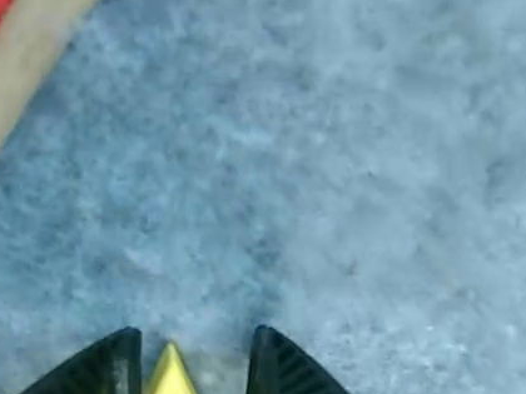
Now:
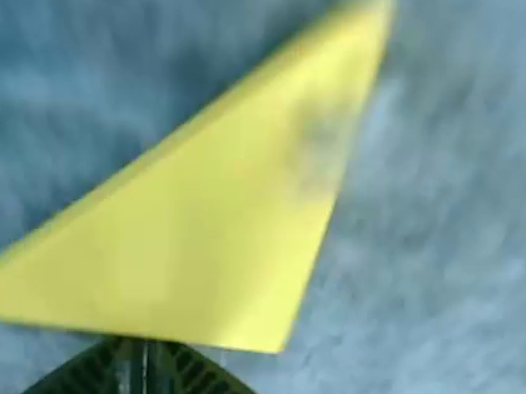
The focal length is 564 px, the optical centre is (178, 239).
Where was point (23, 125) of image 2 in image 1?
[104, 267]
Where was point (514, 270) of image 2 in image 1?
out of view
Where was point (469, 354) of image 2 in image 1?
out of view
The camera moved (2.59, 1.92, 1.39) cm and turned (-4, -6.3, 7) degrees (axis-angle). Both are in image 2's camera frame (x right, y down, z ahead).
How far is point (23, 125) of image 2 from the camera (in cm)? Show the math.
Match in image 1: (104, 267)
Lens distortion: small
Corrected for the turn = (104, 267) rotated by (4, 6.3, -7) degrees = (168, 233)
Disparity in x = 168 − 23 = 145 px
Pixels from centre = 168 − 178 = -10 px
Depth = (focal length × move right − pixels from centre × move ahead) ÷ disparity = (564 × 2.59 − (-10) × 1.39) ÷ 145 = (1460.76 − (-13.9)) ÷ 145 = 1474.66 ÷ 145 = 10.2 cm
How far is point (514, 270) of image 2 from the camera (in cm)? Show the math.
Match in image 1: out of view, so can't triangulate
Depth by eye ≈ 10.9 cm
